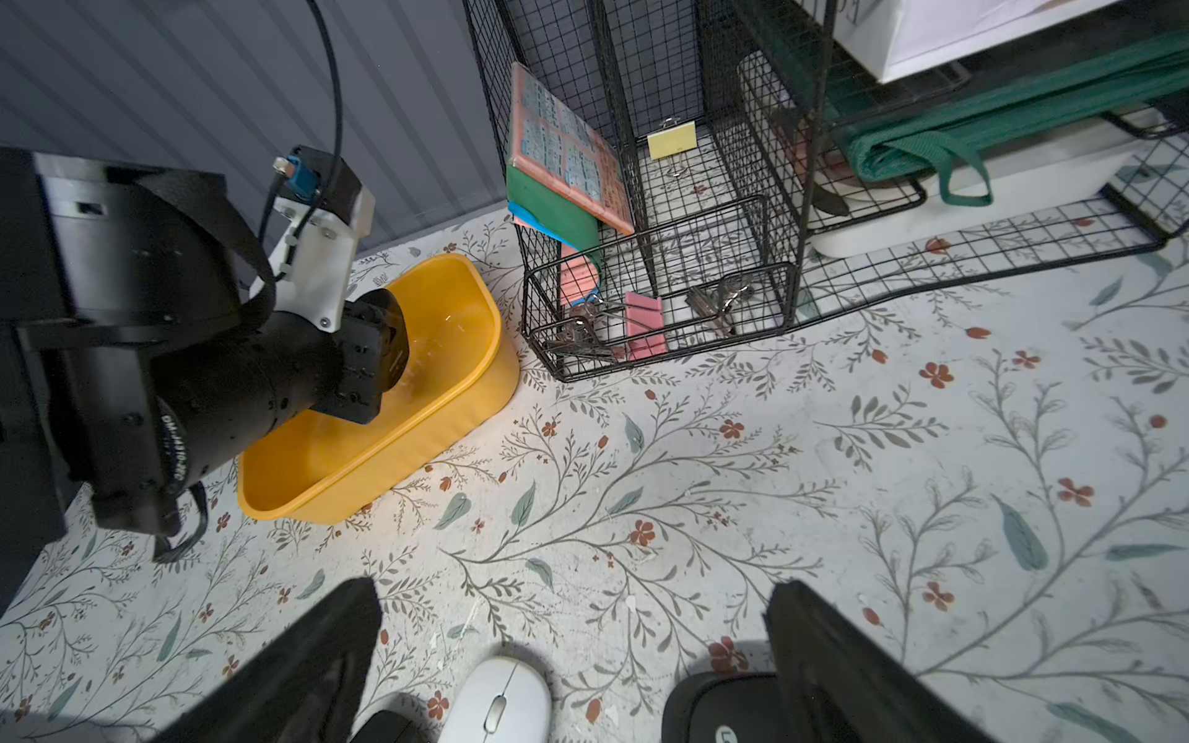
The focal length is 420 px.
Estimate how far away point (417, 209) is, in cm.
56.2
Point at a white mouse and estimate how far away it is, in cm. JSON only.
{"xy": [501, 705], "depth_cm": 23.7}
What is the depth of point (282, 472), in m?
0.360
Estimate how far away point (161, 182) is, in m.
0.145
